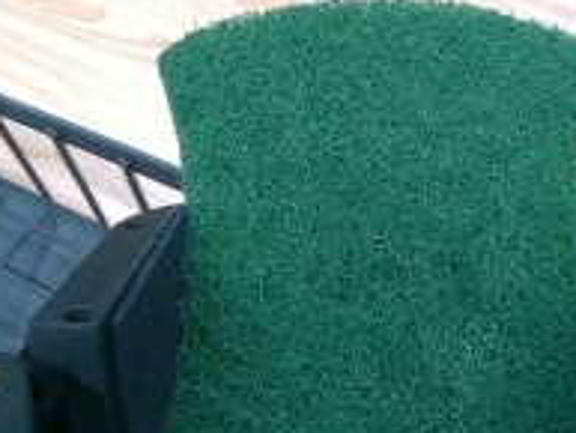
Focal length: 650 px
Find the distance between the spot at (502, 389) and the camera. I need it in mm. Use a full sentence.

In this image, the depth of the spot at (502, 389) is roughly 80mm.

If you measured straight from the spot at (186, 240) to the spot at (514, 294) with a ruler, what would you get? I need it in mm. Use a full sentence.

As the crow flies, the spot at (186, 240) to the spot at (514, 294) is 46mm.

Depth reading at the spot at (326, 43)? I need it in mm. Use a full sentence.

The camera is separated from the spot at (326, 43) by 96mm.

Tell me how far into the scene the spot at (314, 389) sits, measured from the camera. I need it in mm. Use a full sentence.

The spot at (314, 389) has a depth from the camera of 82mm.

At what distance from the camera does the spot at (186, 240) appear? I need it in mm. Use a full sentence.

The range from the camera to the spot at (186, 240) is 93mm.

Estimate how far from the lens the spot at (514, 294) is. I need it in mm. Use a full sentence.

The estimated depth of the spot at (514, 294) from the camera is 83mm.

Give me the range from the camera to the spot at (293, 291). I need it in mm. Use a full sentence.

The spot at (293, 291) is at a depth of 86mm.

